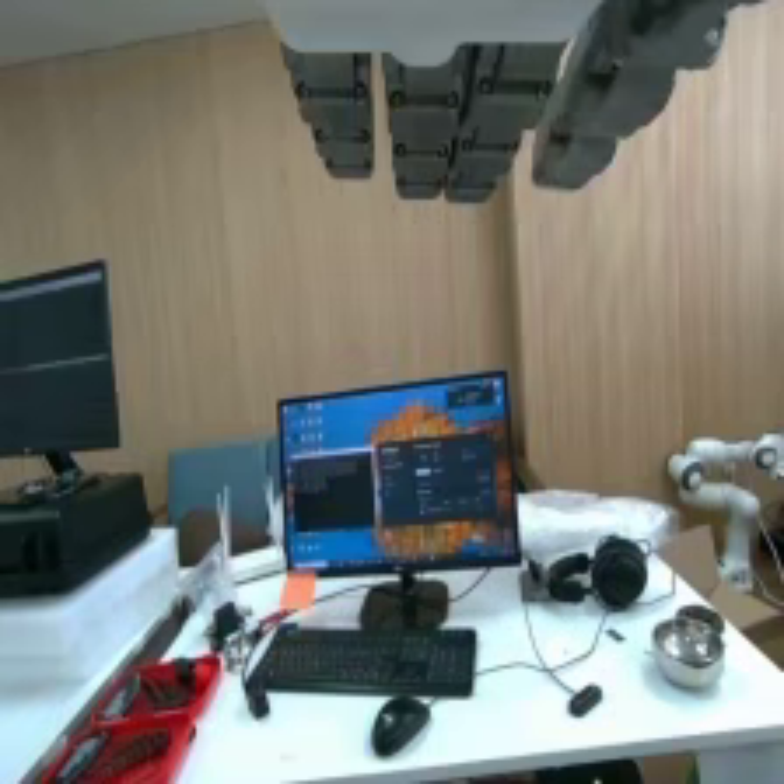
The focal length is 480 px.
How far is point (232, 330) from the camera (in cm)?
277.5
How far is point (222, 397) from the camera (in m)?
2.80
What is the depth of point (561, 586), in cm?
103.9
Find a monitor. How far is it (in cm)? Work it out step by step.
Location: (407, 481)
Edges: (286, 500), (513, 485)
Apparent size = sqrt((513 - 286)**2 + (500 - 485)**2) = 227 px
True size ~ 52.7 cm
Distance from the camera = focal length * true size / apparent size = 480 * 52.7 / 227 = 111.4 cm
